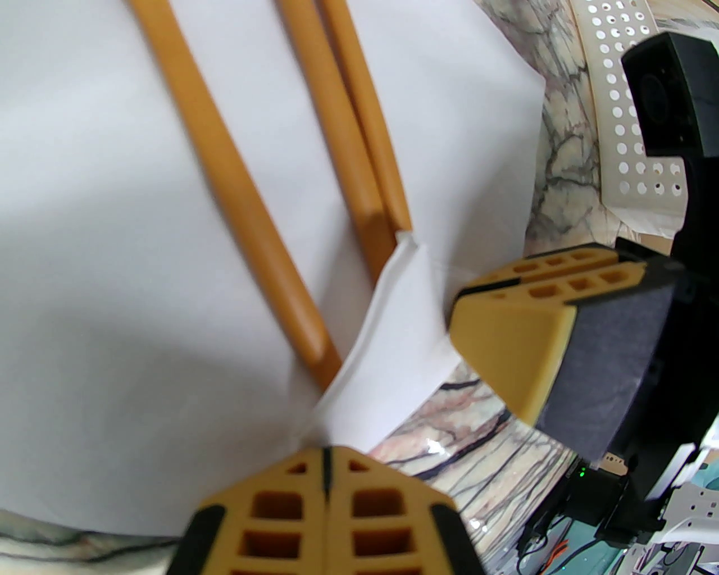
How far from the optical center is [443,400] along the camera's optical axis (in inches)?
4.82

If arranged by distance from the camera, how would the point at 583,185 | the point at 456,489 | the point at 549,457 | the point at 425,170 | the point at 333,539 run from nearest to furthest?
the point at 333,539, the point at 425,170, the point at 456,489, the point at 583,185, the point at 549,457

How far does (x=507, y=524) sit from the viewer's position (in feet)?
0.68

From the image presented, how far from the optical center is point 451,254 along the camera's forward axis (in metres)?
0.11

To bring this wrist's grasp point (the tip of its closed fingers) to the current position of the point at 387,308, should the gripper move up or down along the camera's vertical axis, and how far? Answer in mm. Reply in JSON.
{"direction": "up", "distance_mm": 38}

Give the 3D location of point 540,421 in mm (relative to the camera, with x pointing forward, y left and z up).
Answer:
(83, -58, -40)

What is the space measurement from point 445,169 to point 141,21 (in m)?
0.09

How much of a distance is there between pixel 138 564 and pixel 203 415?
0.177 feet

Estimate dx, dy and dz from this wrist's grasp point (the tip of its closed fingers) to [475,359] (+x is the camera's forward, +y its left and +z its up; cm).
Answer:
(0.9, -4.8, 2.2)

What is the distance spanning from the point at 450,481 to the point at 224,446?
0.359ft

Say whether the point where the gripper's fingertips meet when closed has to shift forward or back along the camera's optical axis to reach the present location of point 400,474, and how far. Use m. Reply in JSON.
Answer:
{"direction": "back", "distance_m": 0.020}

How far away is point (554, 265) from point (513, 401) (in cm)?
4.6

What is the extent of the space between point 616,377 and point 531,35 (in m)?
0.18

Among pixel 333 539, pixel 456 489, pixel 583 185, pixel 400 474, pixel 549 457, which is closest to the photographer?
pixel 333 539

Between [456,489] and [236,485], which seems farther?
[456,489]

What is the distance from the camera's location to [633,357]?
0.07 metres

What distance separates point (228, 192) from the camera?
0.07 meters

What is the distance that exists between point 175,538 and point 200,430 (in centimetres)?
3.6

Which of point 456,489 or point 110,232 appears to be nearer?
point 110,232

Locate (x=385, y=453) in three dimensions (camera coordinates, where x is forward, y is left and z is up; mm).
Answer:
(109, -19, -56)

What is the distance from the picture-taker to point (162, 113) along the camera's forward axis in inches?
2.46

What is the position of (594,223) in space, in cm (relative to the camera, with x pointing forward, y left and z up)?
(21.1, -19.1, 3.8)

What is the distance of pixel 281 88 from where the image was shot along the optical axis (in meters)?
0.07

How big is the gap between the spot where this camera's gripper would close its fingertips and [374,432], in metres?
0.02

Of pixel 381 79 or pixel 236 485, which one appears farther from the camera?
pixel 381 79

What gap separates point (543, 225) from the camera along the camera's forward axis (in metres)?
0.15

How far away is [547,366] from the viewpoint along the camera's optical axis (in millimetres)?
80
